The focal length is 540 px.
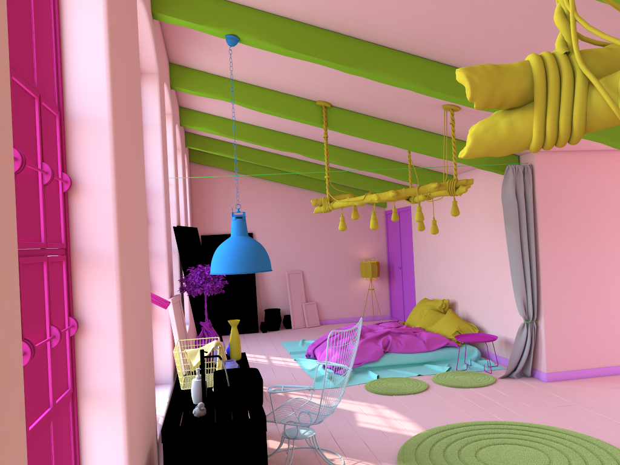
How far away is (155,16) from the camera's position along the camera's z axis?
4435 mm

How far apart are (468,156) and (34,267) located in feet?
4.87

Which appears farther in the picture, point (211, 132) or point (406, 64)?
point (211, 132)

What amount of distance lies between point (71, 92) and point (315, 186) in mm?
10110

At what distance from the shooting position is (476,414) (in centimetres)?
572

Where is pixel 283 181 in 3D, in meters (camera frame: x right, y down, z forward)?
(-0.60, -1.30, 12.19)

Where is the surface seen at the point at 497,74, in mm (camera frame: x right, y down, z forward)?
(369, -323, 1054)

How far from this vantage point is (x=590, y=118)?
3.30 feet

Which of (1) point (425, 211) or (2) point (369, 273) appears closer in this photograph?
(1) point (425, 211)

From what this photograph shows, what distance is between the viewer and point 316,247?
40.8 feet

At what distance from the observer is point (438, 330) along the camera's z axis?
862 cm

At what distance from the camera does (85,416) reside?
7.46 ft

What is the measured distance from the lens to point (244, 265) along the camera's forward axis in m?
4.28

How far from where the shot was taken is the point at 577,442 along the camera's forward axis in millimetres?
4706

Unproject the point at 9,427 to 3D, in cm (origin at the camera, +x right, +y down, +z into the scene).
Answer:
(-56, 35, 101)

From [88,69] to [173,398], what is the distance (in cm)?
258

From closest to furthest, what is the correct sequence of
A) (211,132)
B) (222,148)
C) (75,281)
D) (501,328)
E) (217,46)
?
(75,281), (217,46), (501,328), (211,132), (222,148)

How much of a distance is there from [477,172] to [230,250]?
524 centimetres

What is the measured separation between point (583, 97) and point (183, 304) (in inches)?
250

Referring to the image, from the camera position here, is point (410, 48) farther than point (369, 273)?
No

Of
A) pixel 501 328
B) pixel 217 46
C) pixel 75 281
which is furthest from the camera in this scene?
pixel 501 328

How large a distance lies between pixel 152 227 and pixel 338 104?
2.93m

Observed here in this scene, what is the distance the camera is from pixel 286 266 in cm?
1230
